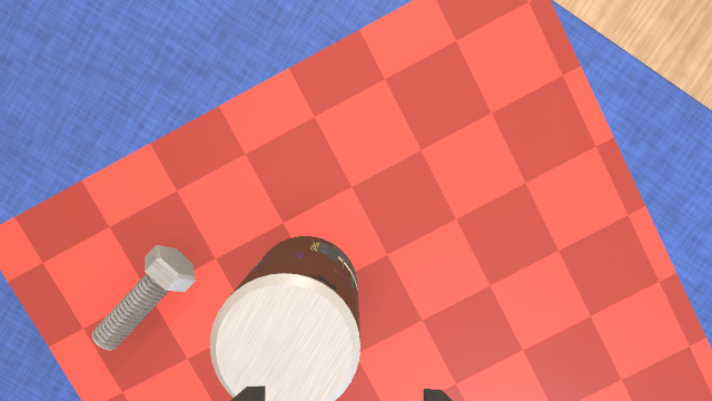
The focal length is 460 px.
1. What is the depth gap between the gripper fingertips and the bolt @ (x=146, y=294), along the approach direction only? Answer in a sentence.
The approach depth from the fingertips to the bolt @ (x=146, y=294) is about 17.8 centimetres.
2. whats the distance to the can @ (x=292, y=324) from the gripper fingers
Tell me briefly.
The can @ (x=292, y=324) sits 9.9 centimetres from the gripper's fingertips.
3. side-to-side offset of the bolt @ (x=146, y=294) from fingertips
Answer in a sentence.
To be in line with the bolt @ (x=146, y=294), the fingertips should slide 13.8 centimetres to the left.
4. If I'm the end effector, what's the offset to the spot at pixel (x=155, y=6) from my fingertips? Answer in a sentence.
Relative to the jaws and in their own frame, the spot at pixel (x=155, y=6) is 13.5 centimetres to the left, 16.8 centimetres up and 20.0 centimetres forward.
5. What's the horizontal offset of the spot at pixel (x=67, y=391) from the tool tip in this view? Answer in a sentence.
The lateral move that lines the hand up with the spot at pixel (x=67, y=391) is 21.2 centimetres to the left.
6. Should the TCP slide left or right to align with the spot at pixel (x=425, y=88)? Answer in a sentence.
Compared with the jaws, the spot at pixel (x=425, y=88) is off to the right.
7. Identify whether the end effector should move up or down in the wrist image to point at the spot at pixel (x=425, y=88). Answer in a sentence.
In the camera picture, the vertical way to aim at the spot at pixel (x=425, y=88) is up.
8. Distance of the spot at pixel (x=67, y=391) from the lens? Answer in a sentence.
In camera coordinates, the spot at pixel (x=67, y=391) has a depth of 33.8 centimetres.
